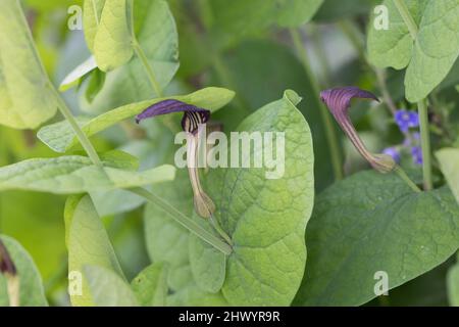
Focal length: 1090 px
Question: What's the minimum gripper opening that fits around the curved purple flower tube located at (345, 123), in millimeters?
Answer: It measures about 14 millimeters.

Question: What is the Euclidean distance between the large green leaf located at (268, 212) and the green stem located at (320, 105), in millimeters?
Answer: Roughly 162 millimeters in a straight line.

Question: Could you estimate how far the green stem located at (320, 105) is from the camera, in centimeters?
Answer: Depth: 48.3 centimeters.

